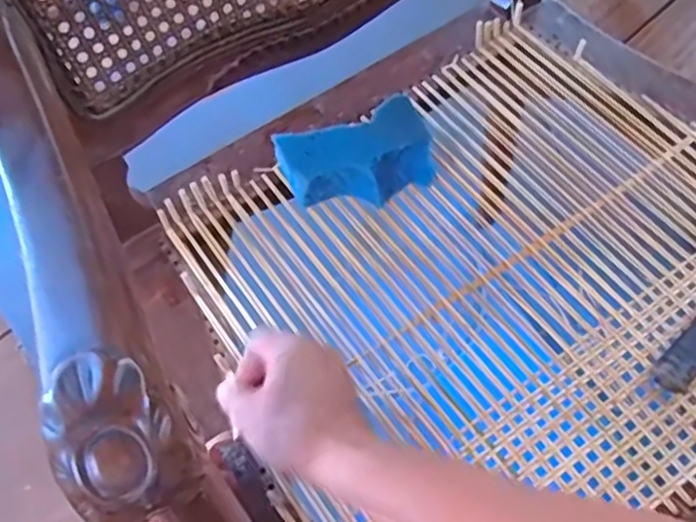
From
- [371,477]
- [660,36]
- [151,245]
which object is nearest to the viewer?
[371,477]

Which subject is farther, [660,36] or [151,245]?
[660,36]

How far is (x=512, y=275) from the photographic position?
0.550m

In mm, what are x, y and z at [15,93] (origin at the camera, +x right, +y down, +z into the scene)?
(-178, -90, 360)

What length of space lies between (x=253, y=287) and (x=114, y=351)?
0.301 metres

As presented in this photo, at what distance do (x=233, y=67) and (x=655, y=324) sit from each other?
39.8 cm

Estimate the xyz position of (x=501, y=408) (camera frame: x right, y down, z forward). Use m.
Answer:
(0.117, 0.112, 0.499)

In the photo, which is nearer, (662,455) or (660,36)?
(662,455)

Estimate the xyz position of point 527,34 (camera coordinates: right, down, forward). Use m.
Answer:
(0.184, -0.233, 0.675)

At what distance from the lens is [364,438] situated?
0.381m

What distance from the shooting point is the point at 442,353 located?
52.3 centimetres

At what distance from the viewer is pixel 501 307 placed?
1.760 ft

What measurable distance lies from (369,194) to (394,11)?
1.885ft

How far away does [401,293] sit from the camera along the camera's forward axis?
21.66 inches

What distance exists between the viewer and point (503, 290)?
1.786 ft

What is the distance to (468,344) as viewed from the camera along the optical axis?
524 millimetres

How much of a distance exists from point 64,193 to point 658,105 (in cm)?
53.5

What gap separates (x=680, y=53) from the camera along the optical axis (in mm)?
1233

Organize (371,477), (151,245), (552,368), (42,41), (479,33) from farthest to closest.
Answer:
(479,33) → (151,245) → (552,368) → (42,41) → (371,477)

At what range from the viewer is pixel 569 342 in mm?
520

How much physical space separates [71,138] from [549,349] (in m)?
0.371

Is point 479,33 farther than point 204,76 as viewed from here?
Yes

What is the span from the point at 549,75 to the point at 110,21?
40.7 centimetres
